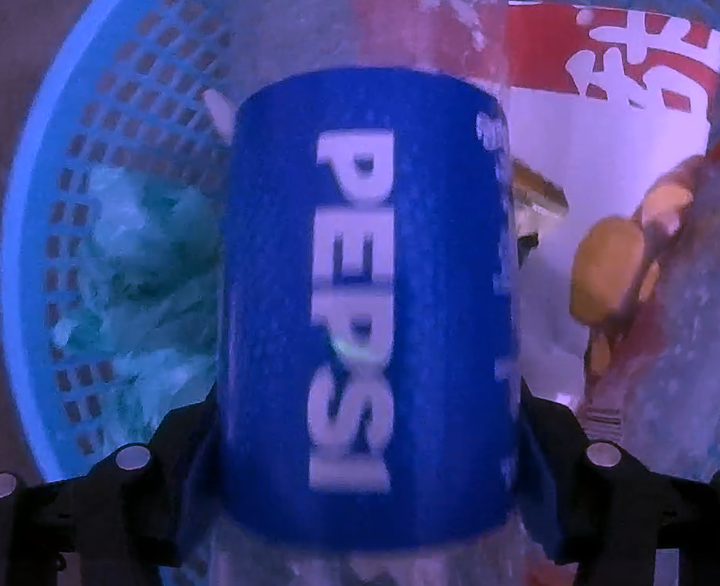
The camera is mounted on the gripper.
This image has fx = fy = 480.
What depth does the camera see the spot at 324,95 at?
2.8 in

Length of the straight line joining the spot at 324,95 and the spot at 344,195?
0.7 in

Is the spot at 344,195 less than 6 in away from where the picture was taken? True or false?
True

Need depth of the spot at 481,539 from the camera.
3.0 in

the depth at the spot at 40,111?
4.0 in

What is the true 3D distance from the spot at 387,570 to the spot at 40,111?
5.2 in

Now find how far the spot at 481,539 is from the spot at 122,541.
2.3 in

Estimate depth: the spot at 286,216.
2.9 in

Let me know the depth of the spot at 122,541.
2.3 in

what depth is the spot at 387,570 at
2.7 in

